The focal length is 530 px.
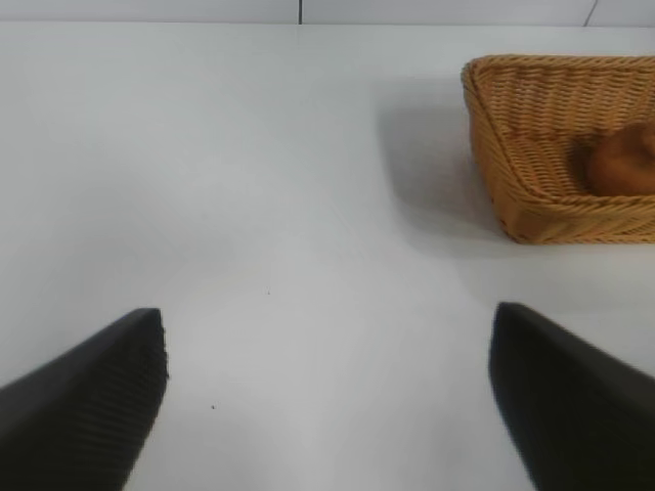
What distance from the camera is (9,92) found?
21.65 inches

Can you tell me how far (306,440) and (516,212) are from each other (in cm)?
23.1

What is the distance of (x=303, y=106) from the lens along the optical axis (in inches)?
22.25

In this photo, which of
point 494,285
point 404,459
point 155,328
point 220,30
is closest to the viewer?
point 155,328

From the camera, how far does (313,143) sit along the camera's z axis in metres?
0.528

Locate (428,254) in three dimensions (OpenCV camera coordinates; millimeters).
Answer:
(79, 19, 441)

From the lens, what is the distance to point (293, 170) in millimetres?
501

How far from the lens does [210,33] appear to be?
2.111 feet

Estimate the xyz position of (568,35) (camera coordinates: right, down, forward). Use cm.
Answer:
(30.6, -25.7, 69.5)

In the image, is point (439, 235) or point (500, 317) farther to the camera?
point (439, 235)

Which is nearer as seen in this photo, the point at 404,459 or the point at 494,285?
the point at 404,459

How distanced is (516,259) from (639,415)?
1.267 feet

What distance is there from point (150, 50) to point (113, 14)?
0.284 ft

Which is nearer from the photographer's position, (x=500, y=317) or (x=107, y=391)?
(x=107, y=391)

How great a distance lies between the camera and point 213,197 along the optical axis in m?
0.470

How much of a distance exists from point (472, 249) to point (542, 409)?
356mm

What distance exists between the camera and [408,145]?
1.758ft

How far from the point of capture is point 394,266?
430 mm

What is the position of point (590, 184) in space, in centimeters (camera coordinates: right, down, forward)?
(23.9, -4.4, 49.6)

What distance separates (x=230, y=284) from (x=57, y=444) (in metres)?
0.332

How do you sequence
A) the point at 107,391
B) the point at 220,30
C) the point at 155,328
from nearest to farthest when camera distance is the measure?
the point at 107,391, the point at 155,328, the point at 220,30

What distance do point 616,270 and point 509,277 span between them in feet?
0.306

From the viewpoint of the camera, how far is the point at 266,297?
402mm
